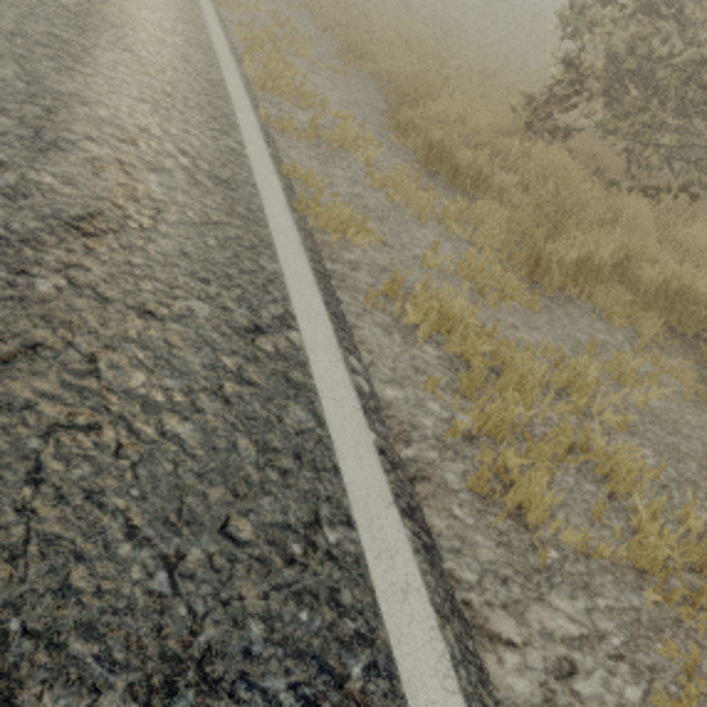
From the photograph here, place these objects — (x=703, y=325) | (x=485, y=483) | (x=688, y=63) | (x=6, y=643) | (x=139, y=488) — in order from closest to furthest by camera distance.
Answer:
(x=6, y=643), (x=139, y=488), (x=485, y=483), (x=703, y=325), (x=688, y=63)

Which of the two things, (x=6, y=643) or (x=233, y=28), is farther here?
(x=233, y=28)

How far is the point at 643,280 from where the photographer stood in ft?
17.6

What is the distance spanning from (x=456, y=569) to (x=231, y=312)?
129 centimetres

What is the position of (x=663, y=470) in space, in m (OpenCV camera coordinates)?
(1.45, 0.53, 3.64)

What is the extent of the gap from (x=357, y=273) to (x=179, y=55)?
134 inches

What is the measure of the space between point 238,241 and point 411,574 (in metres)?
1.98

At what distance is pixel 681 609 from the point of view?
2764 mm

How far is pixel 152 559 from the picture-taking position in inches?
78.1

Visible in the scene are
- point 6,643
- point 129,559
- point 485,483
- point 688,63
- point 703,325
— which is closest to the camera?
point 6,643

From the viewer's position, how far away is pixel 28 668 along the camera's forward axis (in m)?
1.66

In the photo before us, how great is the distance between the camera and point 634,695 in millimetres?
2393

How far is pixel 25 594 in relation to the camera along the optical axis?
179cm

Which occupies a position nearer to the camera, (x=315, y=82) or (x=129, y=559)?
(x=129, y=559)

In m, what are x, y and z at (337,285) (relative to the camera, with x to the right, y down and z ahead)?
(-0.07, -0.36, 4.01)

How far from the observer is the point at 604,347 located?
472cm

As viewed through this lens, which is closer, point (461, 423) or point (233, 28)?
point (461, 423)

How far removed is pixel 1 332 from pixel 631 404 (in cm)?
304

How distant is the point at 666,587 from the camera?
2.90 metres

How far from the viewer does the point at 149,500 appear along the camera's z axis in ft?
7.02

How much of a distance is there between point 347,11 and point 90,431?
38.2ft

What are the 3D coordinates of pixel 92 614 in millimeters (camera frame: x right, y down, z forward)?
(-528, 523, 1806)

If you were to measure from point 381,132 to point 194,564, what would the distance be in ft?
20.6
